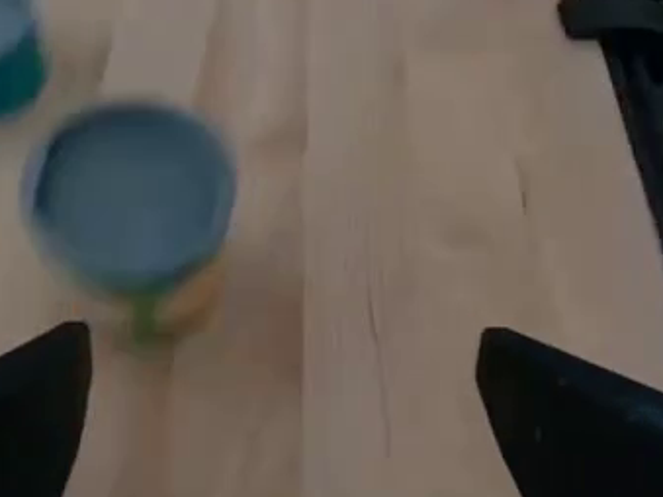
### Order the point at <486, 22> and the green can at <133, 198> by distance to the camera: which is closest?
The green can at <133, 198>.

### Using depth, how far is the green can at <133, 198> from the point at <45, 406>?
4.5 inches.

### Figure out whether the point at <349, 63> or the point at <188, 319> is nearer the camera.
The point at <188, 319>.

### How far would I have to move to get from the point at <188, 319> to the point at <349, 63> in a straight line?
6.1 inches.

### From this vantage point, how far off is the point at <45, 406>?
3.2 inches.

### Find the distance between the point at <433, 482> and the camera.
8.5 inches.

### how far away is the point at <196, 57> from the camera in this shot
11.4 inches.

